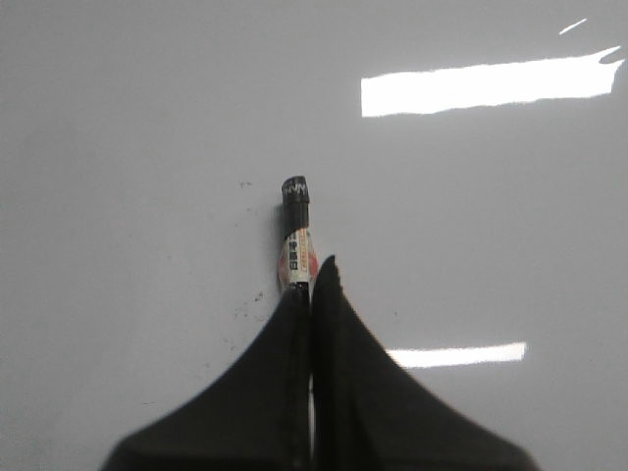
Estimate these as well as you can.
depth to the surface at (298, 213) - 35.3 centimeters
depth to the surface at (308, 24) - 42.9 centimeters
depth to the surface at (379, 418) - 6.7 centimeters
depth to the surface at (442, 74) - 41.1 centimeters
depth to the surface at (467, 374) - 33.8 centimeters
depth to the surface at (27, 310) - 36.2 centimeters
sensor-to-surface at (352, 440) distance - 6.8 centimeters
